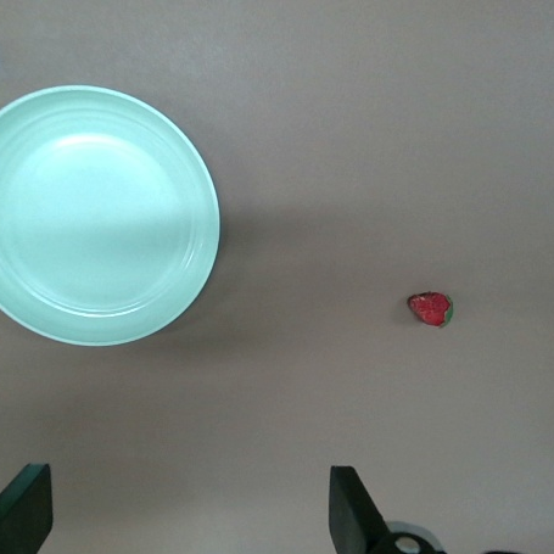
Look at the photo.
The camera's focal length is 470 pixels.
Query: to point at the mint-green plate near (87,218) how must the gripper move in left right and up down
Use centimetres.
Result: left: 9.8 and up: 10.6
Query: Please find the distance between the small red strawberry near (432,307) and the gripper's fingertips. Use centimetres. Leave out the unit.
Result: 32.5
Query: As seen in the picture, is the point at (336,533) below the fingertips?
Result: yes
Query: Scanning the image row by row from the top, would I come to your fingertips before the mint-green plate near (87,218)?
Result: no
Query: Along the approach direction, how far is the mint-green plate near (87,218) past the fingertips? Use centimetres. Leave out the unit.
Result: 22.2
